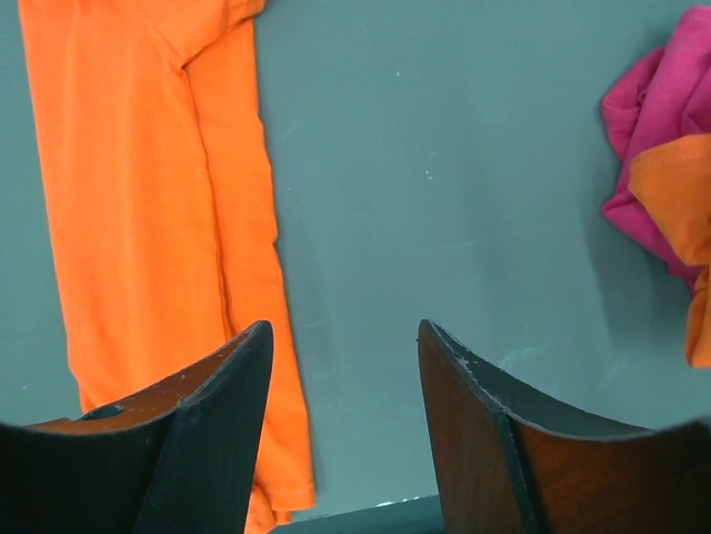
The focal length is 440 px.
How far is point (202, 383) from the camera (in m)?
0.090
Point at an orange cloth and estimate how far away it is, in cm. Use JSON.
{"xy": [157, 172], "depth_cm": 34.4}
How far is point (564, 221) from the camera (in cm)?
33.4
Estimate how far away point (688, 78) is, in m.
0.297
